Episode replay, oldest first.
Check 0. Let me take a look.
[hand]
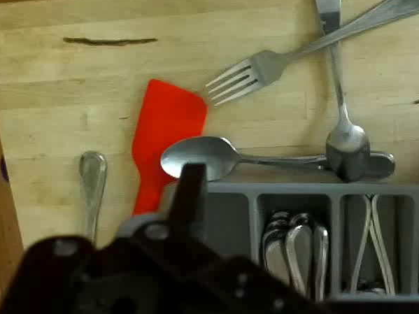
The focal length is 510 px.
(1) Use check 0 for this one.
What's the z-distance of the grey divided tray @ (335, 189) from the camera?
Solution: 39.0 cm
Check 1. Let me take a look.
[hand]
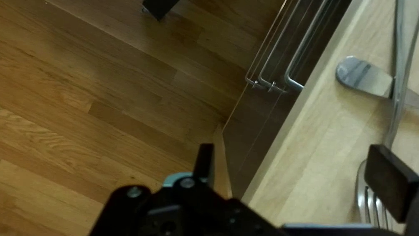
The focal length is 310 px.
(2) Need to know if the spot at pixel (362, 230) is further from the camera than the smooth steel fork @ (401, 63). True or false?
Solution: False
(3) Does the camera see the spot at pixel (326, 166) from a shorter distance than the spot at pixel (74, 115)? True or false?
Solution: True
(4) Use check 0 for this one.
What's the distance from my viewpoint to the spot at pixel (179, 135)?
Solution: 44.2 cm
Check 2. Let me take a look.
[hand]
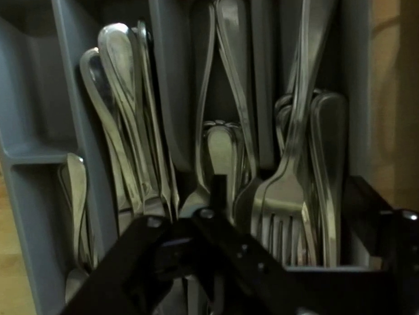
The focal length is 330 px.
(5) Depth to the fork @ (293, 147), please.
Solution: 21.5 cm
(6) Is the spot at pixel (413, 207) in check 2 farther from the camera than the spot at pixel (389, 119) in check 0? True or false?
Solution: False
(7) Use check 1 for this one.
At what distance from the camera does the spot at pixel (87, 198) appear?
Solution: 117.7 cm
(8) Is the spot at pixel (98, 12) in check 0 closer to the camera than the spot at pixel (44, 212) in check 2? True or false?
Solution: False
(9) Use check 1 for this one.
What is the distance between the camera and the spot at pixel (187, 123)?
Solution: 112.9 cm
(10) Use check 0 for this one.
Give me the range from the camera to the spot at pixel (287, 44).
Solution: 40.6 cm
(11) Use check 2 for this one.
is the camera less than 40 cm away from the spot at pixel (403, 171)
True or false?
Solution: True
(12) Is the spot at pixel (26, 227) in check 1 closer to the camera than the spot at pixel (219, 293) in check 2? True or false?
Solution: False
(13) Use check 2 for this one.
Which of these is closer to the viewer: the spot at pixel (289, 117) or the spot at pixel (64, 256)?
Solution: The spot at pixel (289, 117)
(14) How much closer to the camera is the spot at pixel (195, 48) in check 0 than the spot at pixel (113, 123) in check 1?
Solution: 71.5 cm
